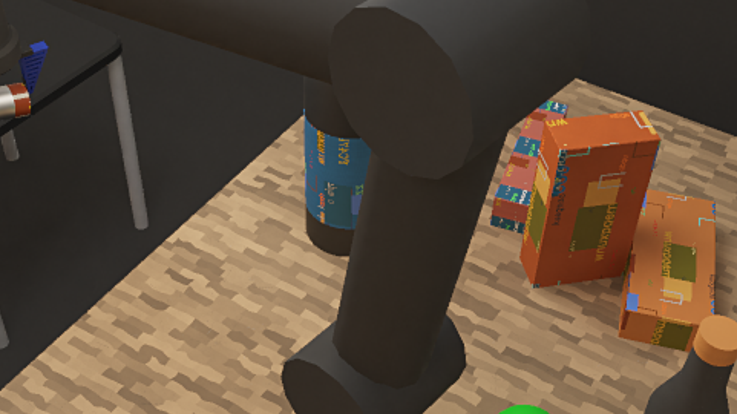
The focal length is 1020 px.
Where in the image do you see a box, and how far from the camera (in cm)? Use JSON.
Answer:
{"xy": [587, 197], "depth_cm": 93.6}

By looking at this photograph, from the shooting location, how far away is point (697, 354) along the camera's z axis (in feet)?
2.243

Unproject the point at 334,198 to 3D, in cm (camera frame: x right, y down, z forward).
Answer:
(-3.2, -0.8, 98.4)

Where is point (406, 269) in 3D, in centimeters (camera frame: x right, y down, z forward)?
(2.3, 3.7, 60.3)

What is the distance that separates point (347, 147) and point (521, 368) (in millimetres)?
258

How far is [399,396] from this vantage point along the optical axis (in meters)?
0.709

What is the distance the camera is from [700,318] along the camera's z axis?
0.937m

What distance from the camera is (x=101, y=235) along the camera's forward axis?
213.0 cm

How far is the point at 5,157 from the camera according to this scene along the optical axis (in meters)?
2.299

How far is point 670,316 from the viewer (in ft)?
3.074

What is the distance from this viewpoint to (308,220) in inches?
40.83

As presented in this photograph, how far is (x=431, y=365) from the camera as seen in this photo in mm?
729
